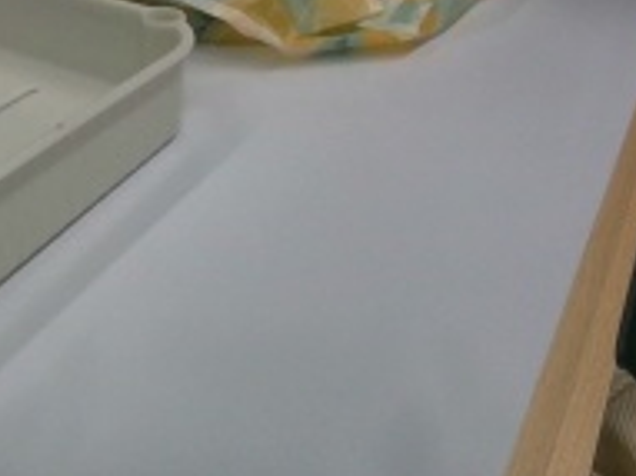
pixel (x=507, y=98) observed depth - 318 millimeters
pixel (x=74, y=384) distance from lens - 183 millimeters
pixel (x=148, y=267) depth - 218 millimeters
pixel (x=331, y=194) distance from lens - 255 millimeters
Euclidean pixel (x=427, y=151)–pixel (x=148, y=267) - 120 millimeters
pixel (x=218, y=178) depth from viewpoint - 255 millimeters
